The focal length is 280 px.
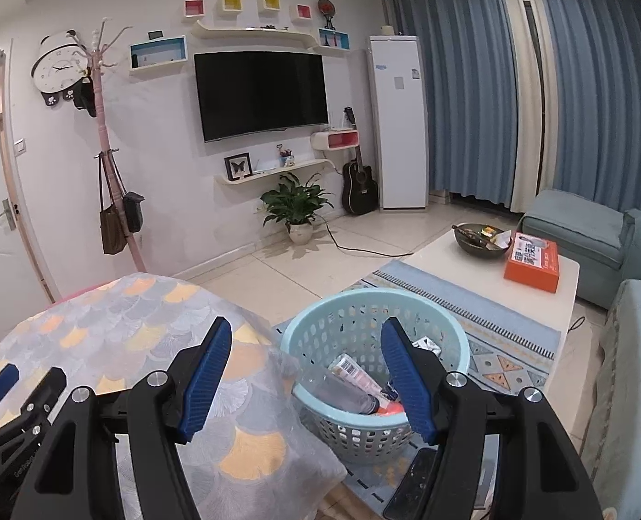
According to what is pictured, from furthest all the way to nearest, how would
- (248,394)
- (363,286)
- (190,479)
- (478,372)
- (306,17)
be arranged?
(306,17) > (363,286) > (478,372) > (248,394) > (190,479)

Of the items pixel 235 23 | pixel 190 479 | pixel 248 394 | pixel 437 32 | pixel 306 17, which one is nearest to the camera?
pixel 190 479

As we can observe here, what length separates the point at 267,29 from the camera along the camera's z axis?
4.869ft

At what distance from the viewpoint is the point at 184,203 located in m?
1.694

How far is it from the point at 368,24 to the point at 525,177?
7.031 ft

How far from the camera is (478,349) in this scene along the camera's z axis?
62.3 cm

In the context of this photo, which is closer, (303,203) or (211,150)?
(211,150)

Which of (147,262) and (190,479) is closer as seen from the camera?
(190,479)

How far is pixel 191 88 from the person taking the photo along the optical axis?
4.746ft

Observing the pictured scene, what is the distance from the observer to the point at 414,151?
2341 mm

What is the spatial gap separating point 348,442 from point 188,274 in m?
1.806

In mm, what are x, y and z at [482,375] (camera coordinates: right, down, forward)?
(386, 275, 553)

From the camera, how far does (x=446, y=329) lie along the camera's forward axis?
1.295 feet

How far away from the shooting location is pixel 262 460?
17.2 centimetres

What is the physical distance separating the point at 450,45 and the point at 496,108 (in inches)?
29.72

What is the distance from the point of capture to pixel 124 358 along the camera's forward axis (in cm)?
25.9

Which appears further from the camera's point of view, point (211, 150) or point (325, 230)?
point (325, 230)

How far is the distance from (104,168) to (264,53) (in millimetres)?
1342

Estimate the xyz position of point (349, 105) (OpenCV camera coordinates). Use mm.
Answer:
(285, -1435, 2338)

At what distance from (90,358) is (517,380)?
0.823m

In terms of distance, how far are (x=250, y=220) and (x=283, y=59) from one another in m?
1.271

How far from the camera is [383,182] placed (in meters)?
2.541

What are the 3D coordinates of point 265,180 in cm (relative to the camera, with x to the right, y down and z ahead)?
(-40.8, -59.7, 204.4)
